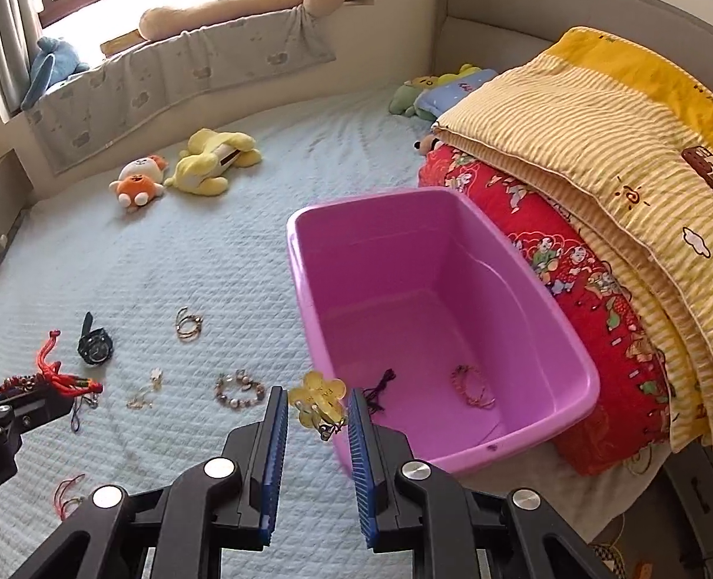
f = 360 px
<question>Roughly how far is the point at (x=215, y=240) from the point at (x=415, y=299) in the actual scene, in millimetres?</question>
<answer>427 millimetres</answer>
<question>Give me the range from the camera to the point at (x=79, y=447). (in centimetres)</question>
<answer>39.6 centimetres</answer>
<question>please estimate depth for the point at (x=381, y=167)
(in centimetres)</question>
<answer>89.7 centimetres</answer>
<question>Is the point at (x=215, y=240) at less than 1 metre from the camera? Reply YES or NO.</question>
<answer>YES</answer>
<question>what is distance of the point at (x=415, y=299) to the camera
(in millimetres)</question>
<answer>591 millimetres</answer>
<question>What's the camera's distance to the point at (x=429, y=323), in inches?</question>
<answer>22.0 inches</answer>
